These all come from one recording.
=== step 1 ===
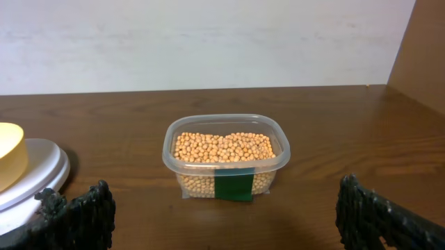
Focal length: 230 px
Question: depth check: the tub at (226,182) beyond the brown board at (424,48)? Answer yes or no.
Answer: no

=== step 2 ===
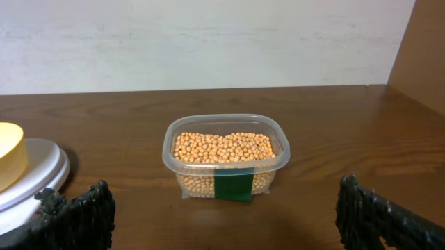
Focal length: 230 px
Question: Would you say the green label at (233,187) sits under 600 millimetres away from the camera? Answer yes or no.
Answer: yes

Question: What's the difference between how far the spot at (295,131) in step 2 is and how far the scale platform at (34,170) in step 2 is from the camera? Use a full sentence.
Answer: The distance from the camera to the spot at (295,131) in step 2 minus the distance to the scale platform at (34,170) in step 2 comes out to 143 millimetres.

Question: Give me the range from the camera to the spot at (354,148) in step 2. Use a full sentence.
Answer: The z-distance from the camera to the spot at (354,148) in step 2 is 389 millimetres.

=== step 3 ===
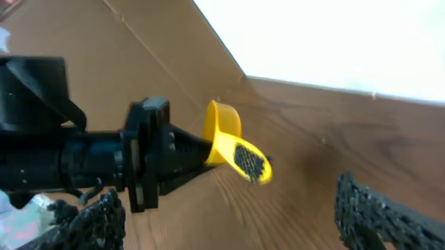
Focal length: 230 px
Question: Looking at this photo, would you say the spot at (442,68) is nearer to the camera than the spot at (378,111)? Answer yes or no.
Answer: yes

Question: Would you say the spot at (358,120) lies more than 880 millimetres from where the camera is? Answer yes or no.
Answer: no

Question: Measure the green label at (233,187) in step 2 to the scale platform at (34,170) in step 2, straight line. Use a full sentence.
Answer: The Euclidean distance from the green label at (233,187) in step 2 to the scale platform at (34,170) in step 2 measures 264 millimetres.

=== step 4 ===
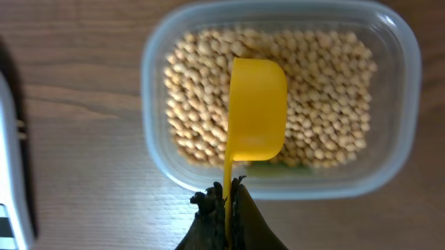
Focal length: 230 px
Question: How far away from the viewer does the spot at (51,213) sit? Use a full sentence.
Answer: From where the picture was taken, the spot at (51,213) is about 232 millimetres away.

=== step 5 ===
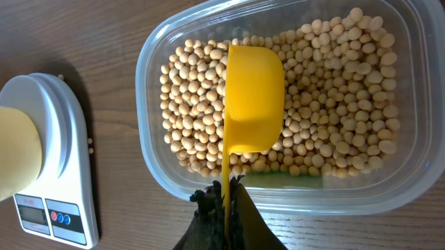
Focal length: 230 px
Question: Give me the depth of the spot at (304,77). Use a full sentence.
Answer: The estimated depth of the spot at (304,77) from the camera is 137 millimetres.

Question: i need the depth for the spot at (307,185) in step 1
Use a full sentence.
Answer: The camera depth at the spot at (307,185) in step 1 is 321 millimetres.

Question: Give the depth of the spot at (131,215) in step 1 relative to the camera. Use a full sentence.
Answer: Along the camera's viewing axis, the spot at (131,215) in step 1 is 281 millimetres out.

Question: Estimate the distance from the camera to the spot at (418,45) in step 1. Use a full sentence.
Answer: The spot at (418,45) in step 1 appears at a camera distance of 544 millimetres.

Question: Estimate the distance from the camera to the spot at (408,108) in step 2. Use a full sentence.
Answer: Looking through the camera, the spot at (408,108) in step 2 is about 516 millimetres away.

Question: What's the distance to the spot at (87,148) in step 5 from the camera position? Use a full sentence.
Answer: The distance between the lens and the spot at (87,148) in step 5 is 272 millimetres.

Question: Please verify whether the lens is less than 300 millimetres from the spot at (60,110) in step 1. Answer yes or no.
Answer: no

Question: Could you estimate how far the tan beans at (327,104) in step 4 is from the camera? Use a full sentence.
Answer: From the lens, the tan beans at (327,104) in step 4 is about 158 millimetres away.

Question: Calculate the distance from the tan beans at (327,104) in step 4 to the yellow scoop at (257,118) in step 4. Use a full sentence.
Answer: The distance separating the tan beans at (327,104) in step 4 and the yellow scoop at (257,118) in step 4 is roughly 70 millimetres.

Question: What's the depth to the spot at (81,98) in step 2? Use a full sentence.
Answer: The z-distance from the camera to the spot at (81,98) in step 2 is 574 millimetres.

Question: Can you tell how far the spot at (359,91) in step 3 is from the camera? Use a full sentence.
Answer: From the lens, the spot at (359,91) in step 3 is about 456 millimetres away.

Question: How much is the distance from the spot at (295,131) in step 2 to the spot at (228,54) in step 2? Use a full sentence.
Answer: In the real scene, the spot at (295,131) in step 2 and the spot at (228,54) in step 2 are separated by 263 millimetres, point to point.

